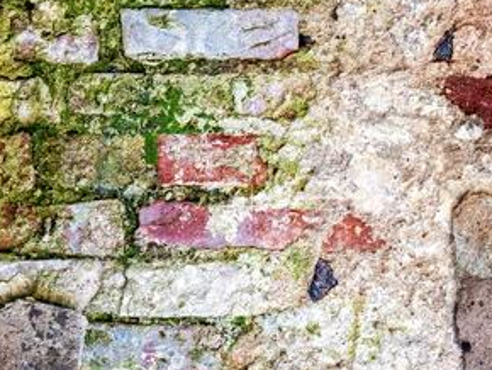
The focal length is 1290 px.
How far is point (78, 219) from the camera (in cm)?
136.8
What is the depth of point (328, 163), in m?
1.375
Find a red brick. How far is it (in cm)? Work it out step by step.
Pixel: (202, 218)
Edges: (139, 223), (309, 228)
Apparent span = √((309 - 139)² + (228 - 223)²) = 170 px
True span ≈ 18.1 cm
Depth = focal length · true span / apparent span = 1290 · 18.1 / 170 = 137.3 cm
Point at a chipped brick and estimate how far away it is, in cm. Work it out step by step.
Pixel: (209, 160)
Edges: (158, 156), (265, 165)
Apparent span = √((265 - 158)² + (165 - 156)²) = 107 px
True span ≈ 11.4 cm
Depth = focal length · true span / apparent span = 1290 · 11.4 / 107 = 137.4 cm
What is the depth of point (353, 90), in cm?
137.2
